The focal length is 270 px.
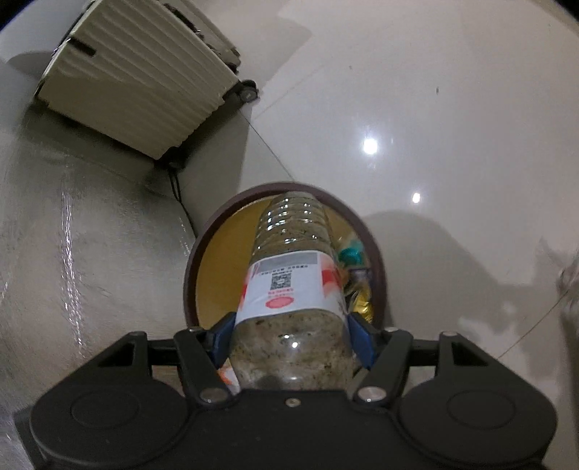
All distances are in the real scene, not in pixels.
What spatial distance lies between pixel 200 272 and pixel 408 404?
0.32 m

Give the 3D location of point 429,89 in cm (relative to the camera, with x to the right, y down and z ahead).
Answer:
(30.8, -37.2, 48.1)

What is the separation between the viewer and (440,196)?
45.2cm

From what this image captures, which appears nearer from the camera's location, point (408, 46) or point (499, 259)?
point (499, 259)

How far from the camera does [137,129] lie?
570 millimetres

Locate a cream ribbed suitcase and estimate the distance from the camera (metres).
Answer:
[141, 76], 0.453 metres

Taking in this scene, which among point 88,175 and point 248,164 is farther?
point 248,164

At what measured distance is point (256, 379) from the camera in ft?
0.34

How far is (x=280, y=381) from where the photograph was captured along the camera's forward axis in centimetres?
9.8

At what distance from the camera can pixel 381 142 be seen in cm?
51.6

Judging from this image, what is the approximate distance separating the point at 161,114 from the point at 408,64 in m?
0.65

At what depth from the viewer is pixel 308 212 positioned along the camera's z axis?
183 mm

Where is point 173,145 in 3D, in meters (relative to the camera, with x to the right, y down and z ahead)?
(-0.355, -0.307, 0.683)

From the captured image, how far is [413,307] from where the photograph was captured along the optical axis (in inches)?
17.56

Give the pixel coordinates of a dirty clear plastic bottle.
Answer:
[292, 267]

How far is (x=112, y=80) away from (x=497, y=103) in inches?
34.34

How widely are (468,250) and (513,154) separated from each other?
0.779ft

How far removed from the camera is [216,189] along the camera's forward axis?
2.234 ft

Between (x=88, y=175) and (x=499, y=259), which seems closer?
(x=499, y=259)
